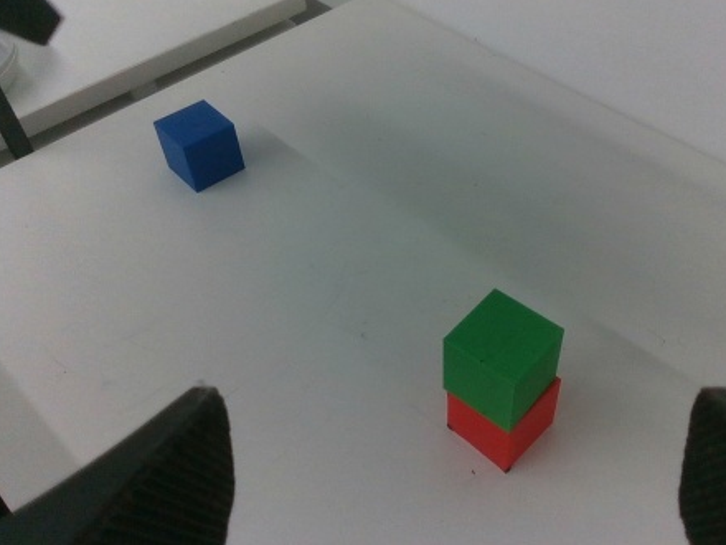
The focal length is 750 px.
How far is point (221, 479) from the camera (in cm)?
11.3
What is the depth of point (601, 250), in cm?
59.9
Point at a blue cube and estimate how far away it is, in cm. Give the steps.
Location: (195, 131)
Edge pixels: (184, 108), (217, 181)
Size in the image = √((217 - 184)² + (181 - 108)²) = 80 px
Physical size ≈ 6.8 cm
Depth = focal length × physical size / size in the image = 750 × 6.8 / 80 = 63.8 cm
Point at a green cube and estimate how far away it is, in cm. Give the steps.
Location: (504, 344)
Edge pixels: (468, 403), (532, 311)
Size in the image = √((532 - 468)² + (403 - 311)²) = 112 px
Physical size ≈ 6.7 cm
Depth = focal length × physical size / size in the image = 750 × 6.7 / 112 = 44.9 cm
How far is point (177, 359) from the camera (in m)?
0.538
